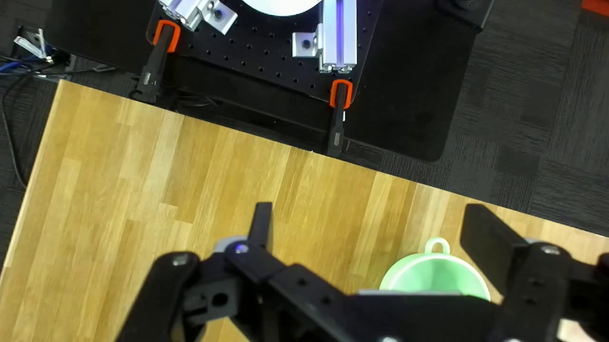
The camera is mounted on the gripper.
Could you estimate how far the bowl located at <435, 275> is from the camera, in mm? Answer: About 545 millimetres
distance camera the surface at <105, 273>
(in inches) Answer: About 19.9 inches
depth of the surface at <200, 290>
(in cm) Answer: About 10.8 centimetres
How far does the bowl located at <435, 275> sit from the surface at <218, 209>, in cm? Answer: About 35.0 centimetres
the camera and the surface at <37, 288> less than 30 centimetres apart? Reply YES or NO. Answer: NO
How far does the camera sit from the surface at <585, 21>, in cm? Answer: About 138.9 centimetres
